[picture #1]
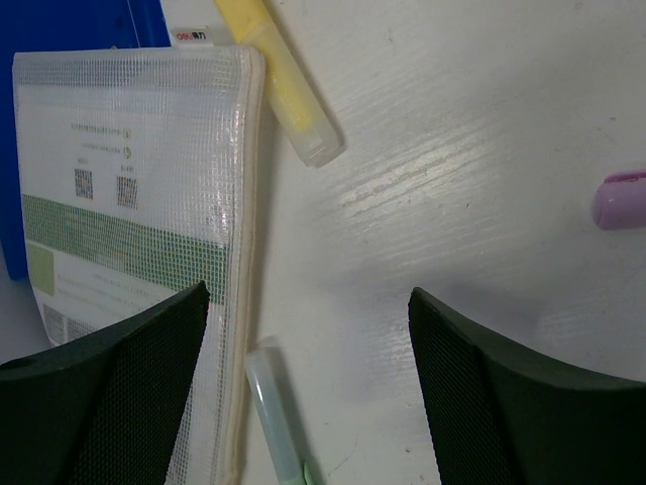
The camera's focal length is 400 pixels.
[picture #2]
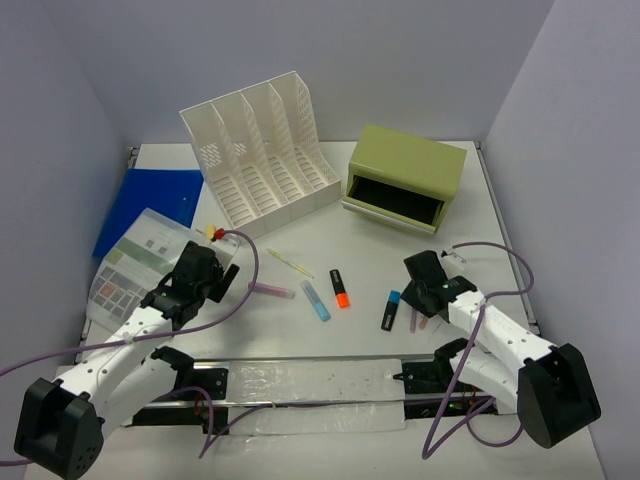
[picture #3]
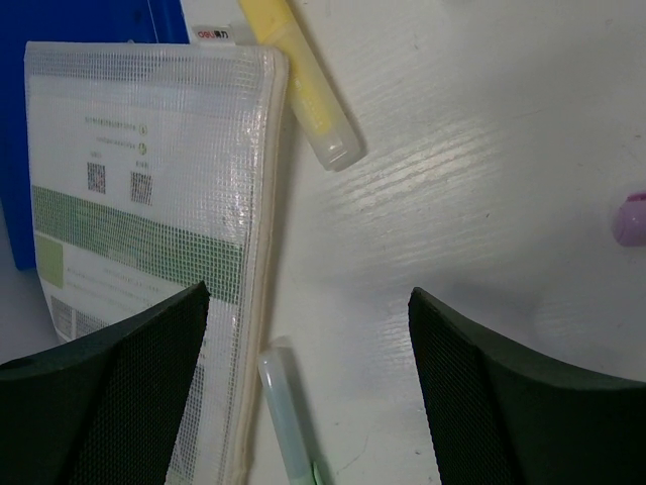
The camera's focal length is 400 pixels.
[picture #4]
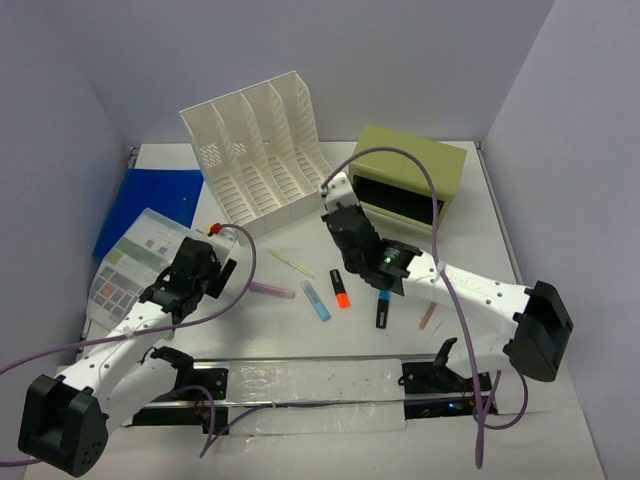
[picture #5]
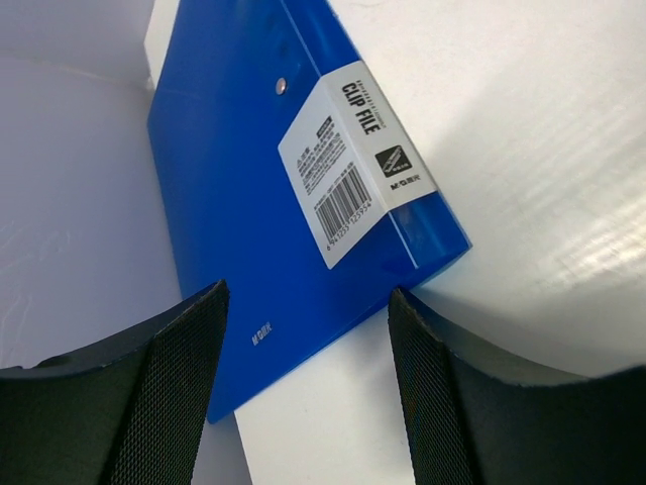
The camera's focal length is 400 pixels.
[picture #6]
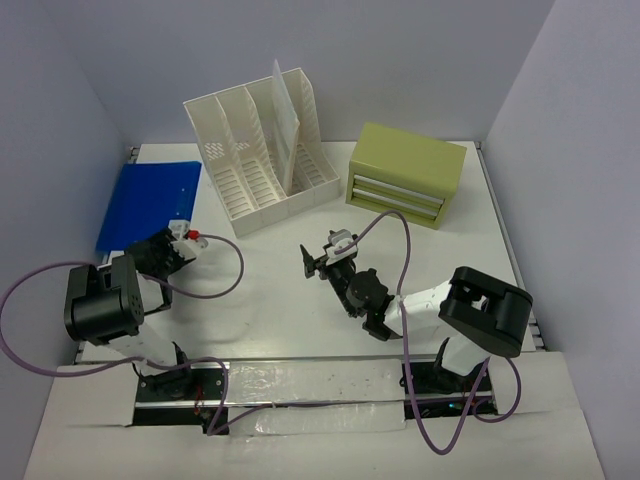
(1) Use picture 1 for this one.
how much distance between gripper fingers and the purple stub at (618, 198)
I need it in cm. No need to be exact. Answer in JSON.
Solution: {"estimate_cm": 12}
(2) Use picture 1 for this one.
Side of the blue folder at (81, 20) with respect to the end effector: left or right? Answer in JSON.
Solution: {"estimate": "left"}
